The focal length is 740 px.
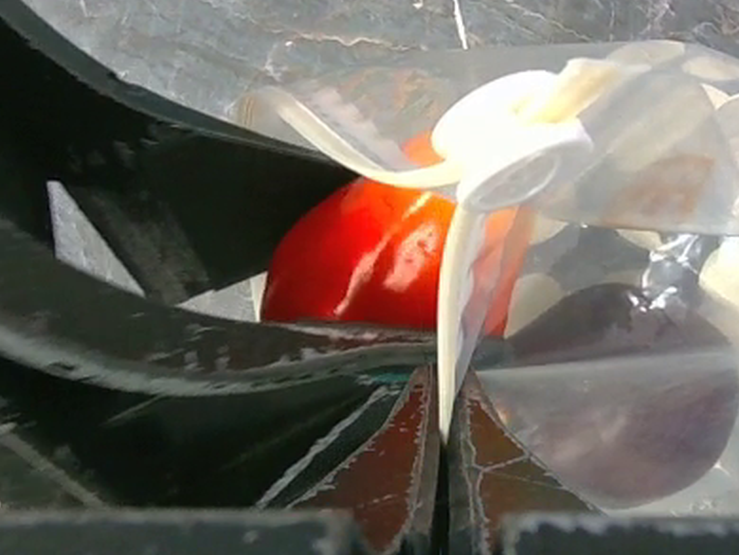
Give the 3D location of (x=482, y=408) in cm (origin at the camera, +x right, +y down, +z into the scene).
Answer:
(1.8, 2.1, 11.8)

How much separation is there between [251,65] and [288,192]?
0.20 meters

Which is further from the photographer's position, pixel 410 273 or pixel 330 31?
pixel 330 31

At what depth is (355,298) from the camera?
0.17m

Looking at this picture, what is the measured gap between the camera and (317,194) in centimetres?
20.7

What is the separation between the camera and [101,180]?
0.19m

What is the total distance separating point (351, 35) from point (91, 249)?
181 mm

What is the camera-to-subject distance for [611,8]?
0.31 metres

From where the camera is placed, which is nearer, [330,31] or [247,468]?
[247,468]

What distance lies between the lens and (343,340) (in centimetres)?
14.5

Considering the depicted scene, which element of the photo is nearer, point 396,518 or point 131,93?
point 396,518

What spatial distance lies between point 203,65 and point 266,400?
0.963 ft

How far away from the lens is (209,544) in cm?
3.5

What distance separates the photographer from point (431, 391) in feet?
0.42

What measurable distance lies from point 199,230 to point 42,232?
0.145 feet

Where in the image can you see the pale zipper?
[455,309]

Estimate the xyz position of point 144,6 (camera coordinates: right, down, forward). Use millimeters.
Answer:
(-117, -143, 407)

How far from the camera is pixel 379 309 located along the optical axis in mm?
171
